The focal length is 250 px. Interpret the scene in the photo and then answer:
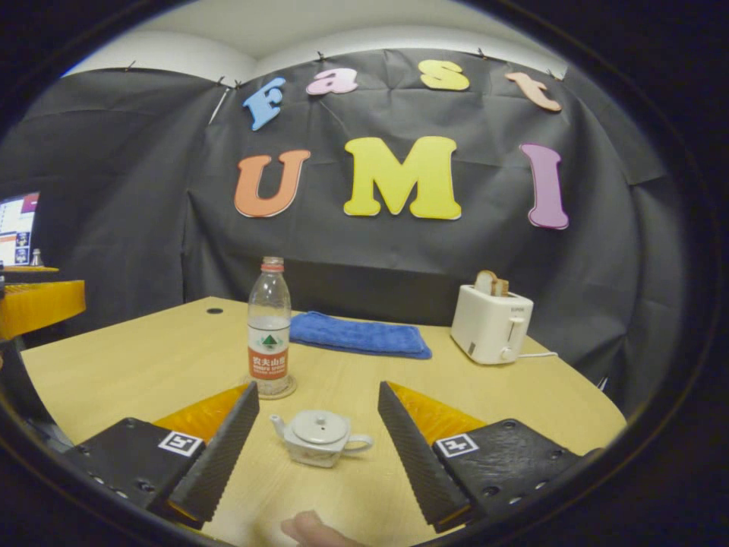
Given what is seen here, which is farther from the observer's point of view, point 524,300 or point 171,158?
point 171,158

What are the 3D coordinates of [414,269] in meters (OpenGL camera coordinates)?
(0.152, 0.017, -0.739)

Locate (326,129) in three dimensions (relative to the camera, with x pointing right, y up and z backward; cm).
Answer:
(-10.7, 60.3, -77.7)

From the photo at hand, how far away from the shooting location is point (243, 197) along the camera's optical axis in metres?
0.86

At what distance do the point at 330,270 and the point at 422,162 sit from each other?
492 millimetres

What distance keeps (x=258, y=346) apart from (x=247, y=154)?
0.94m

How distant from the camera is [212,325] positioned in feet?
1.84

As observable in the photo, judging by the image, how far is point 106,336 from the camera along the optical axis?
1.088ft

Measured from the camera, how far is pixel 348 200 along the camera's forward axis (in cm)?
77.8

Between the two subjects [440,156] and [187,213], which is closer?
[440,156]

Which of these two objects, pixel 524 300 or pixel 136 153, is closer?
pixel 524 300

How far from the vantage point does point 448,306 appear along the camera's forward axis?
2.401ft

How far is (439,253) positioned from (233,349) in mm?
610

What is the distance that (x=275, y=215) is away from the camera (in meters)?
0.84

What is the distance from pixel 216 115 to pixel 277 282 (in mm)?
1135

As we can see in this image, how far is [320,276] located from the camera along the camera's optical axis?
2.681 ft

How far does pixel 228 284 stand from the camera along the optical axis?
903 mm
